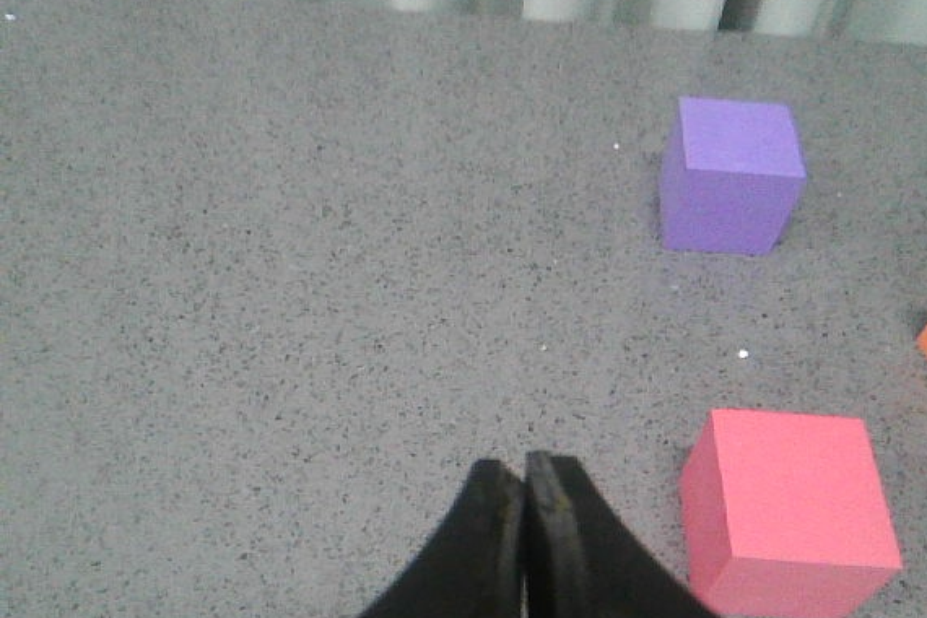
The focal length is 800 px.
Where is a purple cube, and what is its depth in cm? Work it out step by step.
Position in the image: (732, 179)
Opposite edges: (727, 251), (737, 102)
Size in pixels = √((737 − 727)² + (251 − 102)²) = 149 px
True size ≈ 8.0 cm
Distance from the camera = focal length × true size ÷ size in pixels = 800 × 8.0 ÷ 149 = 43.0 cm
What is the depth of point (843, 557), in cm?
27.8
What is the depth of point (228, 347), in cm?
38.7
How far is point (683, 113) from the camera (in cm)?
42.8
